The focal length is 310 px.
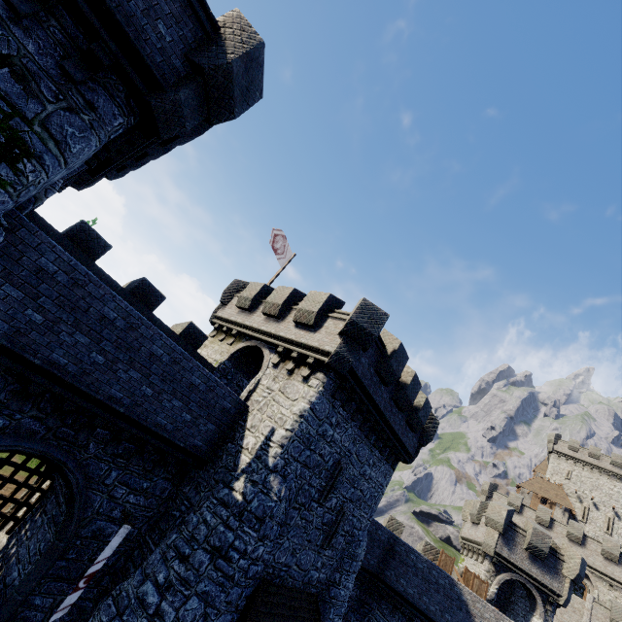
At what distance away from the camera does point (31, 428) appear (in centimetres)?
866

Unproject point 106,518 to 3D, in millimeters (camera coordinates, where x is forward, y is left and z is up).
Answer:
(10406, 6845, -6943)

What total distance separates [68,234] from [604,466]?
230 feet

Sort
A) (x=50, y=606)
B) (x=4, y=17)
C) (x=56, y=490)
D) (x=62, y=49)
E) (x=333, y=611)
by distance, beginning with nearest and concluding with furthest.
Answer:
(x=4, y=17), (x=62, y=49), (x=50, y=606), (x=56, y=490), (x=333, y=611)

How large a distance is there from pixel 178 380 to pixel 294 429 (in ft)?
15.0

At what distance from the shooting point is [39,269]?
792 centimetres

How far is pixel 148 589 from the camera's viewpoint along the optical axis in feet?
30.2

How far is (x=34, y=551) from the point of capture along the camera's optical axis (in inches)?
391

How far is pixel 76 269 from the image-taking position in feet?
27.7

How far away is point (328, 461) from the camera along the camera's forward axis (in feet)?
43.4

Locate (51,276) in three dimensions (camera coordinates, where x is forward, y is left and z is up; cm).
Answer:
(810, 677, 90)

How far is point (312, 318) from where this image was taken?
14070mm

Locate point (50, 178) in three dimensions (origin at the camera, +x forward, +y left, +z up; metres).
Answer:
(6.20, 5.20, 2.64)

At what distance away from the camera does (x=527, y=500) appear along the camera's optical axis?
4769 cm

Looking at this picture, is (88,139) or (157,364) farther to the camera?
(157,364)

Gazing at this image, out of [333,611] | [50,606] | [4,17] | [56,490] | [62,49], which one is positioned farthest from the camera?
[333,611]

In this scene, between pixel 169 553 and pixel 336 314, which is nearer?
pixel 169 553

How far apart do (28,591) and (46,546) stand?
109 cm

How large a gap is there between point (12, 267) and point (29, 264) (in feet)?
1.09

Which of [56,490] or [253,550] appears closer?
[253,550]

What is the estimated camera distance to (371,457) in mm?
15859

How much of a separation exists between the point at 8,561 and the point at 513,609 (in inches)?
1316

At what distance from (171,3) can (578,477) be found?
69148 millimetres
